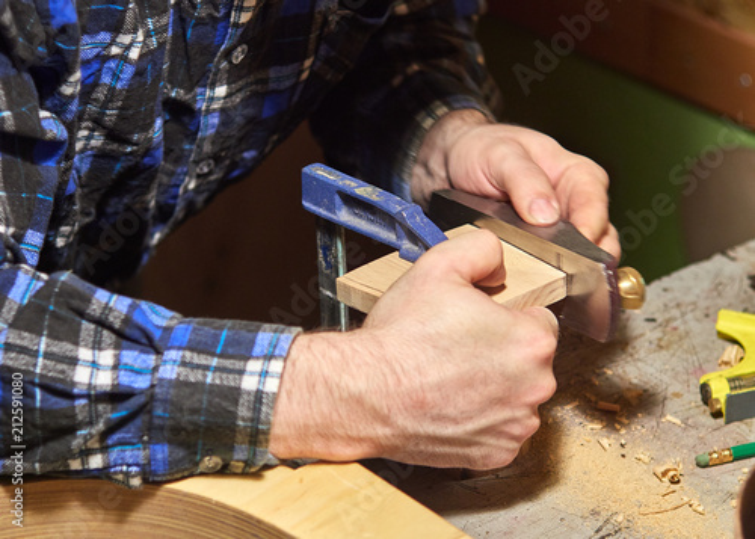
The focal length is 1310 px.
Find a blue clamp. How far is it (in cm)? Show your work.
Pixel: (369, 210)
Edge pixels: (302, 178), (440, 242)
Size in the image = sqrt((440 - 302)^2 + (242 - 178)^2) = 152 px
Actual size: about 9.9 cm
Depth = focal length * actual size / size in the image = 1310 * 9.9 / 152 = 85.3 cm
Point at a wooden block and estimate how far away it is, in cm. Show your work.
Pixel: (512, 295)
Edge pixels: (337, 283), (563, 277)
Size in the image = sqrt((563 - 337)^2 + (283 - 277)^2) = 226 px
Actual size: about 14.9 cm
Depth = focal length * actual size / size in the image = 1310 * 14.9 / 226 = 86.4 cm
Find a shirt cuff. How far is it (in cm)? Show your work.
Pixel: (216, 399)
Edge pixels: (175, 477), (254, 323)
Size in the image = sqrt((254 - 175)^2 + (477 - 323)^2) = 173 px
Actual size: about 10.6 cm
Depth = focal length * actual size / size in the image = 1310 * 10.6 / 173 = 80.3 cm
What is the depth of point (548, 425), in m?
0.94
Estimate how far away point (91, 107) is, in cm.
93.0
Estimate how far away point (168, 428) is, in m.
0.80
